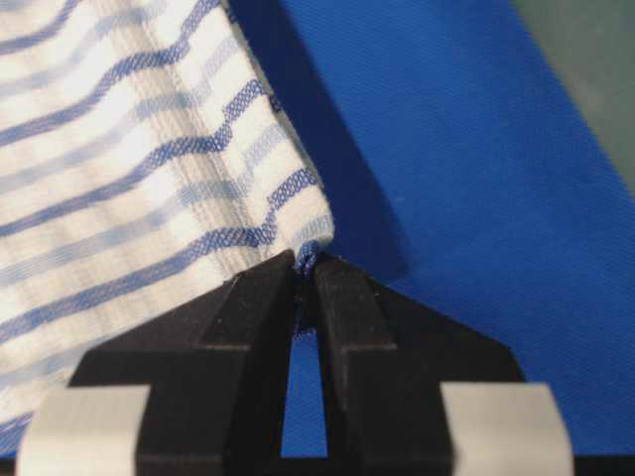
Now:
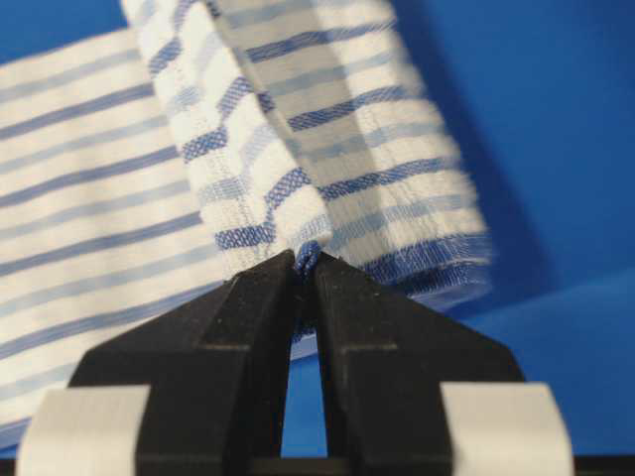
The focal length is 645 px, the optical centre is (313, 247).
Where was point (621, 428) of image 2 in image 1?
out of view
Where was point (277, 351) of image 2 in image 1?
on the gripper
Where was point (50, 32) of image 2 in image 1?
out of view
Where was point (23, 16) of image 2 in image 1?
out of view
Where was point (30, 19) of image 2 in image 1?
out of view
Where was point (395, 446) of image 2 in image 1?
on the gripper
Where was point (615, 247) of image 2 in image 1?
hidden
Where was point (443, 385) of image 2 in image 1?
on the gripper
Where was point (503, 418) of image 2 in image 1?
on the gripper
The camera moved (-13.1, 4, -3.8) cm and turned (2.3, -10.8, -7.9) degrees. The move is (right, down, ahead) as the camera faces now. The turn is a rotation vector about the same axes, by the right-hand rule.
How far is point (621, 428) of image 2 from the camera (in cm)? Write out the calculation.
Match in image 1: out of view, so can't triangulate
Depth ~ 20.3 cm
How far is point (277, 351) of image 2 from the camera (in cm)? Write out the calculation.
Match in image 1: it moves with the camera, so can't triangulate
Depth ~ 12.1 cm
